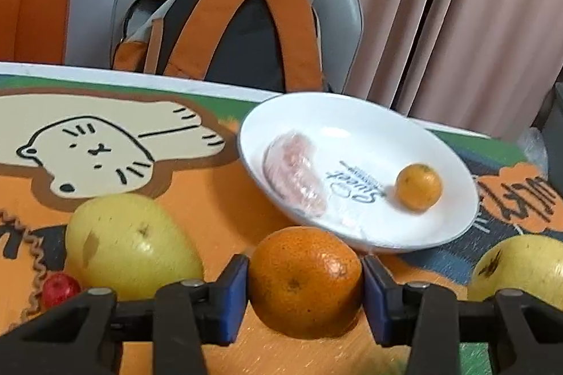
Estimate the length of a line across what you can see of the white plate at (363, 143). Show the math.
Physical size ≈ 19.6 cm
Opposite edges: (243, 121), (471, 222)
Size in the image = √((471 - 243)² + (222 - 121)²) = 249 px
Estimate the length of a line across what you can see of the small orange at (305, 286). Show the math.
Physical size ≈ 3.8 cm
Opposite edges: (305, 227), (305, 338)
Size in the image = 338 - 227 = 111 px
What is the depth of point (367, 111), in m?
0.417
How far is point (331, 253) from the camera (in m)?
0.137
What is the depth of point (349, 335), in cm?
24.5
